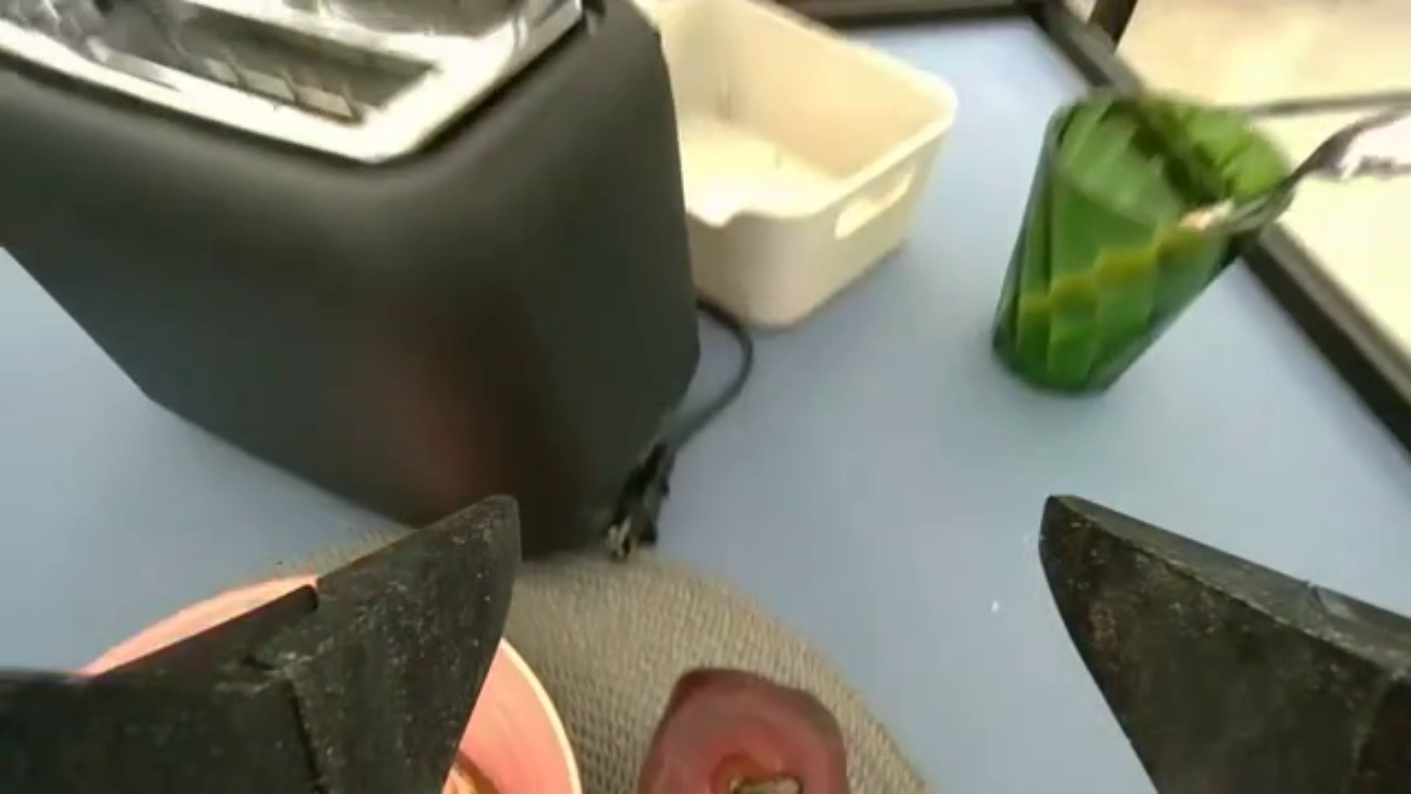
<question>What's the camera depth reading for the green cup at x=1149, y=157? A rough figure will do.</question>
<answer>The camera is 30 cm from the green cup at x=1149, y=157.</answer>
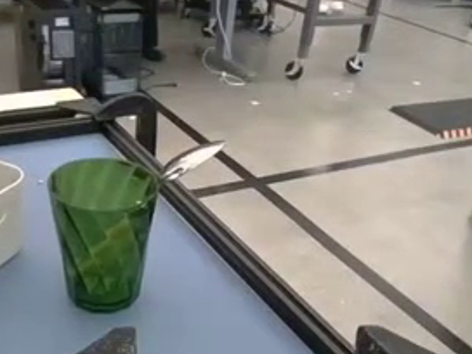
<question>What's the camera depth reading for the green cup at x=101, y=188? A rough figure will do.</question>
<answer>The camera is 48 cm from the green cup at x=101, y=188.</answer>
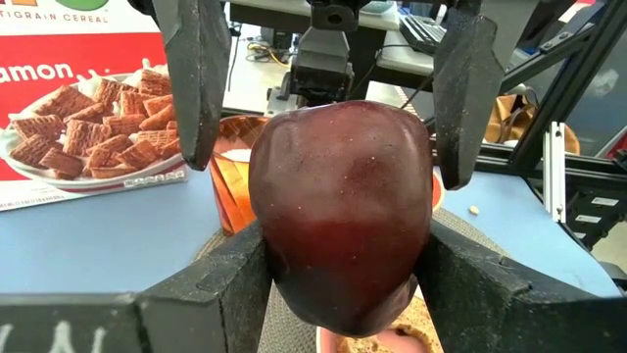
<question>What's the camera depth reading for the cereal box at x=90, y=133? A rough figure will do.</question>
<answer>The camera is 31 cm from the cereal box at x=90, y=133.</answer>
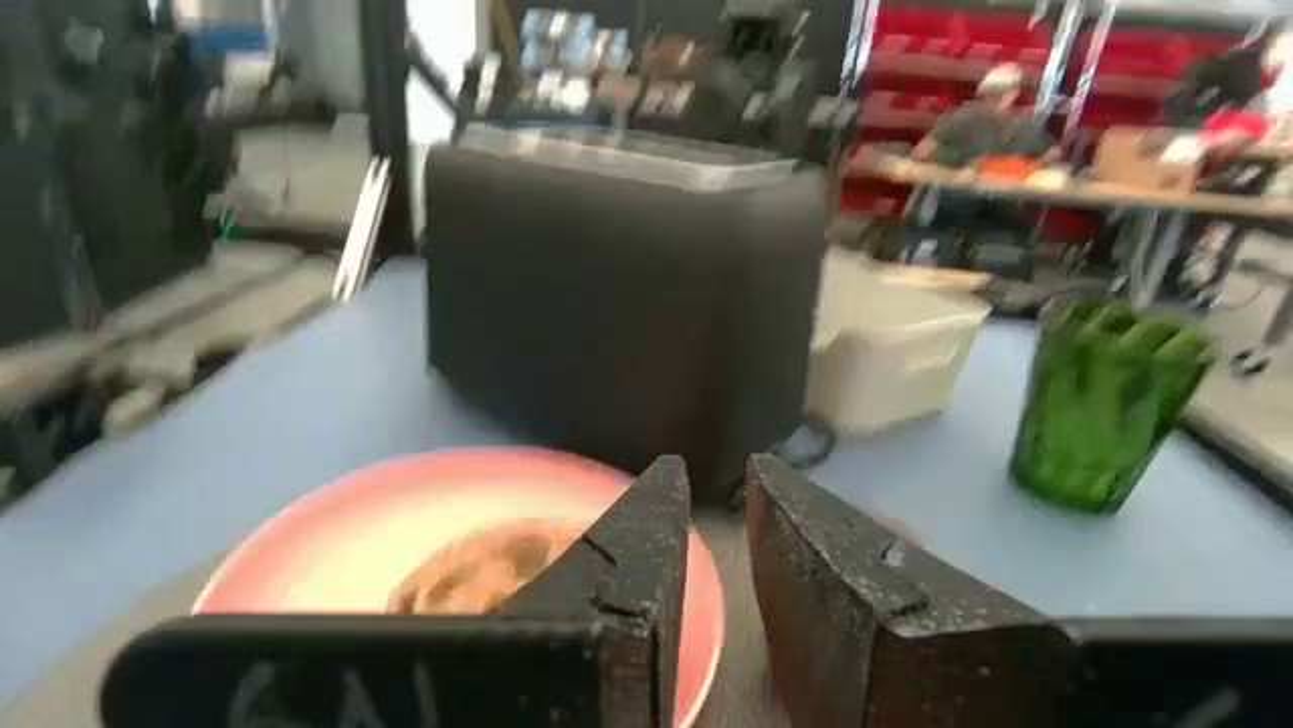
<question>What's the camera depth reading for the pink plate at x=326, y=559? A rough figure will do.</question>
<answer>The camera is 28 cm from the pink plate at x=326, y=559.</answer>
